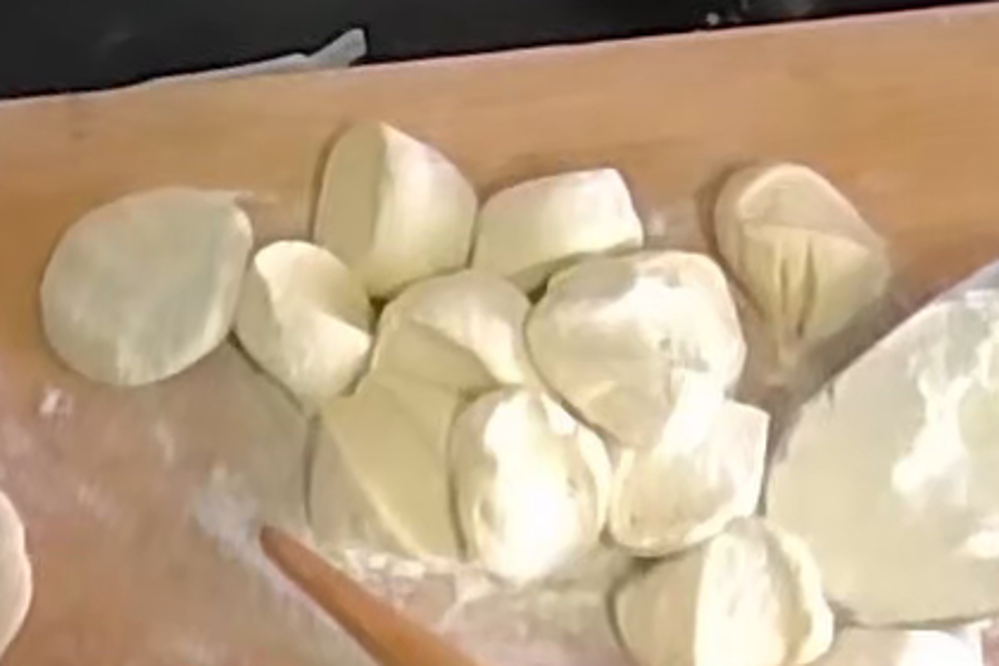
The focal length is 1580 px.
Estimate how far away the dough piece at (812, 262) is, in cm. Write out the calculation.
Opposite edges: (749, 165), (846, 327)
Real size ≈ 6.4 cm
Size in pixels = √((846 − 749)² + (327 − 165)²) = 189 px
Depth = focal length × real size / size in pixels = 1580 × 6.4 / 189 = 53.5 cm
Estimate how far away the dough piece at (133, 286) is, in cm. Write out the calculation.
Opposite edges: (39, 285), (242, 283)
Real size ≈ 6.6 cm
Size in pixels = √((242 − 39)² + (285 − 283)²) = 203 px
Depth = focal length × real size / size in pixels = 1580 × 6.6 / 203 = 51.4 cm
